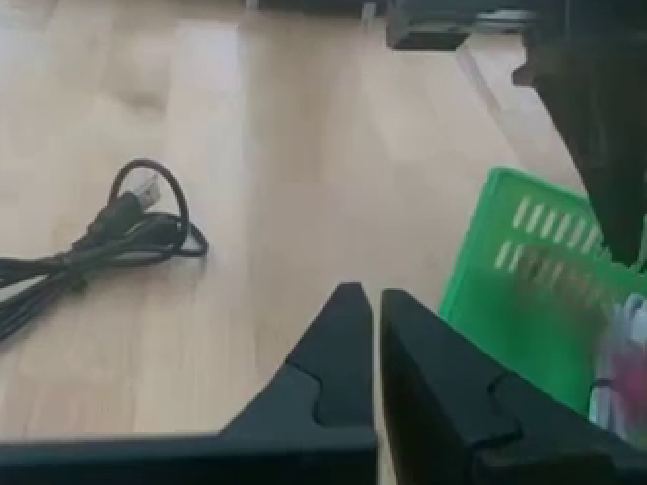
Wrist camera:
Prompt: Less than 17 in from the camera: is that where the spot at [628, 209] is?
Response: yes

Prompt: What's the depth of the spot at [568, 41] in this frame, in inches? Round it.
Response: approximately 8 in

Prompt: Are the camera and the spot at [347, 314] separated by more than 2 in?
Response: yes

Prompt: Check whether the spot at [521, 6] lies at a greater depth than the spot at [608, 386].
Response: no

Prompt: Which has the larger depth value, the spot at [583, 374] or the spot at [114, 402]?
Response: the spot at [583, 374]

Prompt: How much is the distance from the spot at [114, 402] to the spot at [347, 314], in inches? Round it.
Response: approximately 7 in

